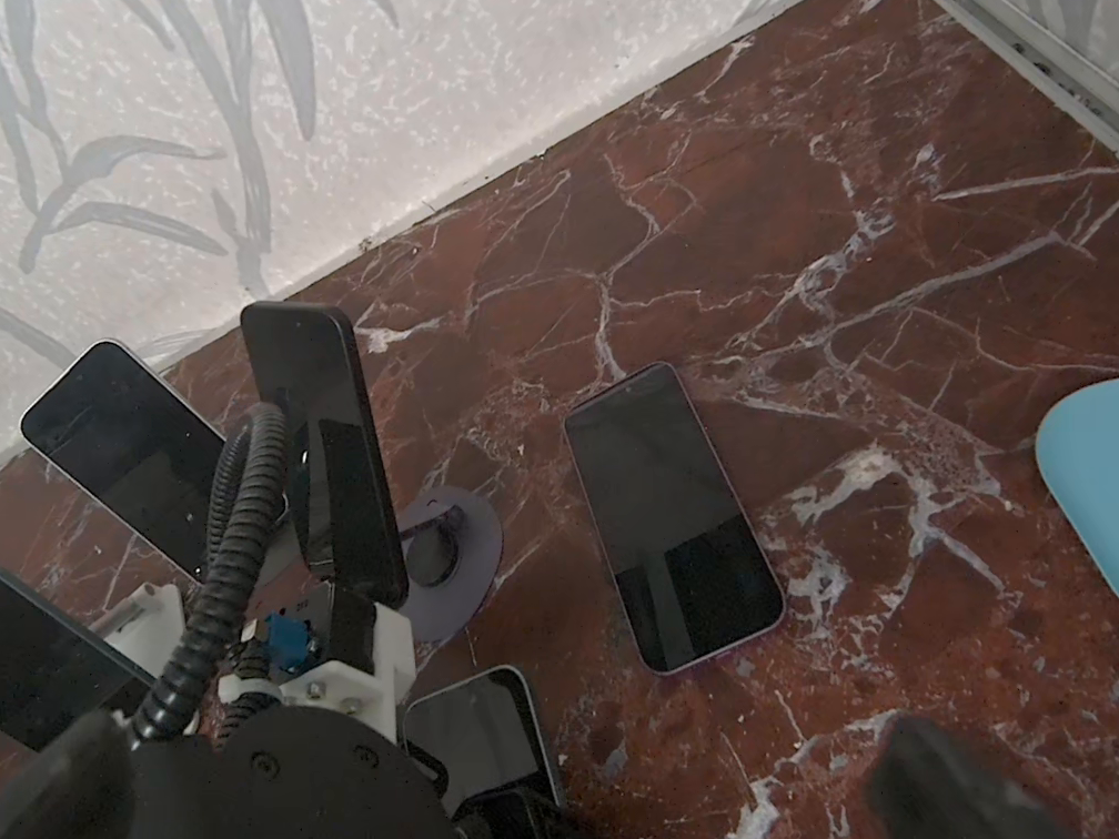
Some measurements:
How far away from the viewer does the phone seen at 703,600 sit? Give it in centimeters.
approx. 34.8 cm
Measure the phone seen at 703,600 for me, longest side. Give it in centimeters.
approx. 14.1 cm
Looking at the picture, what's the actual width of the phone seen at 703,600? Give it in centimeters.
approx. 7.0 cm
